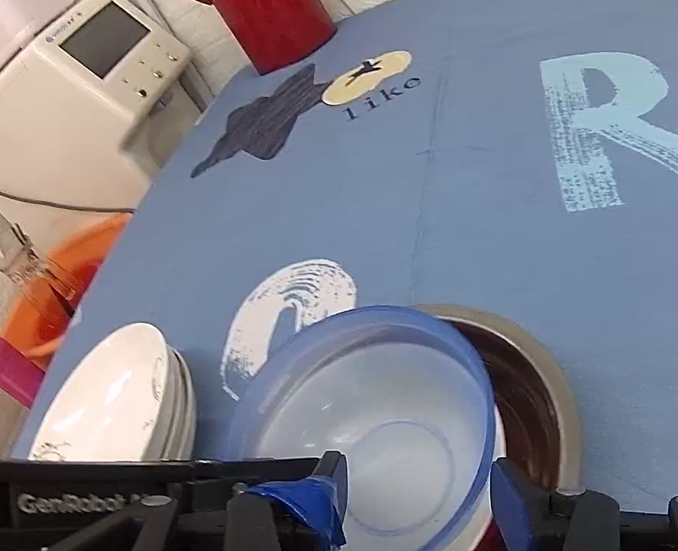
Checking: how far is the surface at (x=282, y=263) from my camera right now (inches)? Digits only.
16
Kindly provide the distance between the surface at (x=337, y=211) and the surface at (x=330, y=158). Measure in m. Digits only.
0.09
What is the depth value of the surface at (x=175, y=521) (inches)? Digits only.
3
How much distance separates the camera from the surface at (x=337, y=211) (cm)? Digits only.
41
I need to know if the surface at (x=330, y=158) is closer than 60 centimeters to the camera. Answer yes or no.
Yes.
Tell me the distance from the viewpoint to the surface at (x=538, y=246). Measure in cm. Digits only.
29
